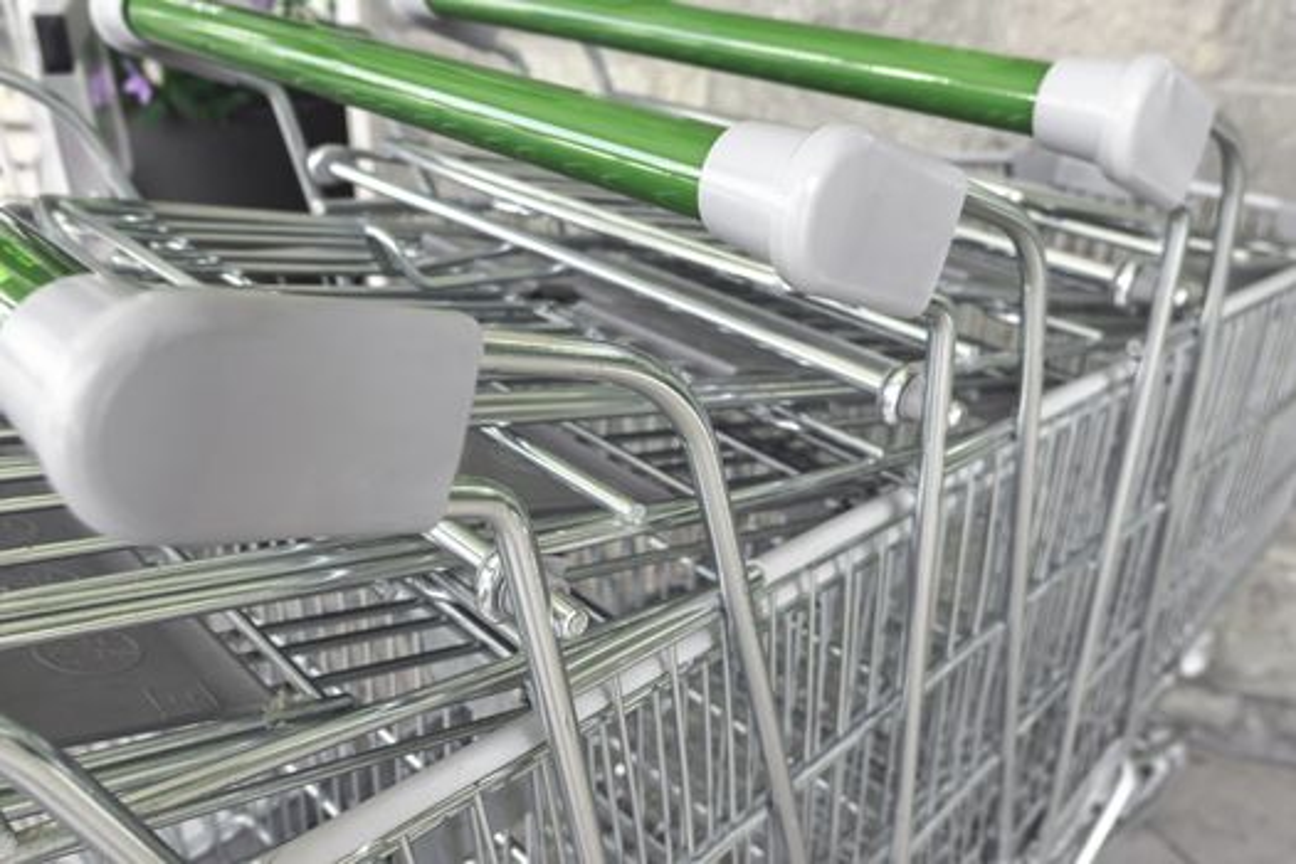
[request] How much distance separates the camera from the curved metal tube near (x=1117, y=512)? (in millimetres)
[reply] roughly 1200 millimeters
